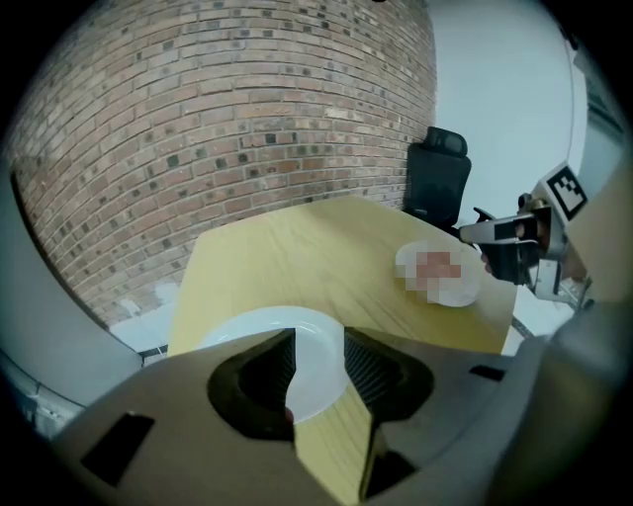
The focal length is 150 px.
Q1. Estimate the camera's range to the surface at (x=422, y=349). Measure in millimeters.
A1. About 55 millimeters from the camera.

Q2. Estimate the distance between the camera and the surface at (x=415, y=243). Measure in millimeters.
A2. It's roughly 269 millimeters from the lens.

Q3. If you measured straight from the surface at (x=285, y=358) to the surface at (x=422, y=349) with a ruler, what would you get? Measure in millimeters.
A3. Estimated: 79 millimeters.

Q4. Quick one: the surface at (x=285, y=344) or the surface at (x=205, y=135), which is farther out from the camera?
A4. That's the surface at (x=205, y=135).

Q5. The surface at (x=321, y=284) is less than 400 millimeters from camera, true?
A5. Yes.

